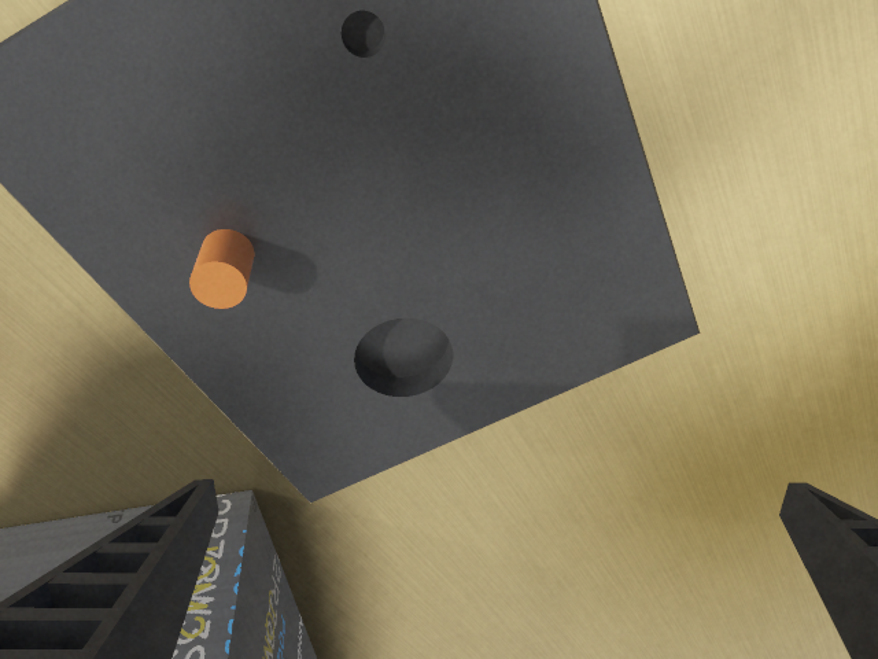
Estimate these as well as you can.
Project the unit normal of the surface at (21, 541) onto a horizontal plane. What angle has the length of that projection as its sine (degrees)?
90
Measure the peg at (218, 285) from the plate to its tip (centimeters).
1.2
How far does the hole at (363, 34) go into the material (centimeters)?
0.4
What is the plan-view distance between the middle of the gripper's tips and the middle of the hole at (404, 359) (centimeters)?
1.4
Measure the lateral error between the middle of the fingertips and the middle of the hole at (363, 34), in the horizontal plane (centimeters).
5.7
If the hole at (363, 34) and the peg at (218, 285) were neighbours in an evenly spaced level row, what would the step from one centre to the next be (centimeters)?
4.5
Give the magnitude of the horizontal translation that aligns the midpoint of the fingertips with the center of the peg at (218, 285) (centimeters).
4.6
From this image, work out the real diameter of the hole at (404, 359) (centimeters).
2.1
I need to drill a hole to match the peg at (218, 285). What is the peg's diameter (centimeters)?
0.9
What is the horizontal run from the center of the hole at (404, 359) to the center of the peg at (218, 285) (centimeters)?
4.1
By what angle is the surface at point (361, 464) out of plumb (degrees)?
90
